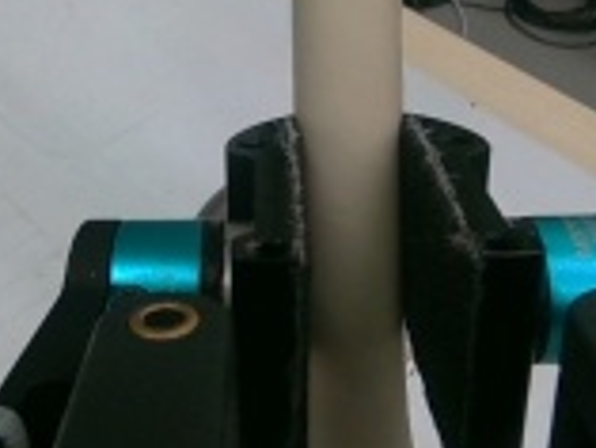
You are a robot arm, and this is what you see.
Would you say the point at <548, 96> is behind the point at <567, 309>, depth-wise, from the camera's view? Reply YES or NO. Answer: YES
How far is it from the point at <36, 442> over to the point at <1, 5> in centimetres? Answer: 58.7cm
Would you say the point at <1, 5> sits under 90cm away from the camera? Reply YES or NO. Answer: YES
